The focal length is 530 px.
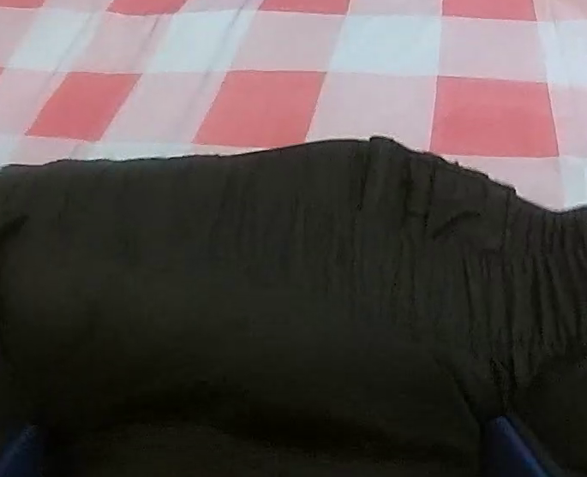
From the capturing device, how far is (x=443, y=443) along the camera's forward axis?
0.115 meters

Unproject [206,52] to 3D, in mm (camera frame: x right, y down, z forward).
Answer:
(-51, -112, 300)

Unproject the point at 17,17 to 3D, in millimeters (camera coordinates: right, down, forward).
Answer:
(-203, -171, 334)

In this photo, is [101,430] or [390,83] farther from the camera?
[390,83]

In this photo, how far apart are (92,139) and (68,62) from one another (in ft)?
0.278

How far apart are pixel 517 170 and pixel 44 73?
28.9 centimetres

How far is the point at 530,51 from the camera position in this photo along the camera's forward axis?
25.1 centimetres

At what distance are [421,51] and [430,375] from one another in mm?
202

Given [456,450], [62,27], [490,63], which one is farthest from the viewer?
[62,27]

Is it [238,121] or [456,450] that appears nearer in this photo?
[456,450]

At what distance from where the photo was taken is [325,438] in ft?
0.377

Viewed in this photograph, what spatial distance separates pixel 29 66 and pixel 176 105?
5.14 inches

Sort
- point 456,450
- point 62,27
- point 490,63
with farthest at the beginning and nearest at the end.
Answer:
point 62,27, point 490,63, point 456,450

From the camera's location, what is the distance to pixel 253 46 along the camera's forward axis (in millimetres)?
296

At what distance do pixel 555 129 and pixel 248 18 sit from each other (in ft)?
0.640

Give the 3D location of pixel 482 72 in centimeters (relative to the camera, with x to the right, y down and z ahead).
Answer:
(9.7, -8.6, 25.0)

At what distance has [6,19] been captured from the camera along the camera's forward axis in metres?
0.333

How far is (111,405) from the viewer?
11.8 centimetres

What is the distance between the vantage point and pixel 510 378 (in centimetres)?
12.2

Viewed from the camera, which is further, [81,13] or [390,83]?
[81,13]

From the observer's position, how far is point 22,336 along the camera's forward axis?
0.385 ft

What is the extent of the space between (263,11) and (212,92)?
0.257 ft

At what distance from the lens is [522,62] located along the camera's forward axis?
0.815ft
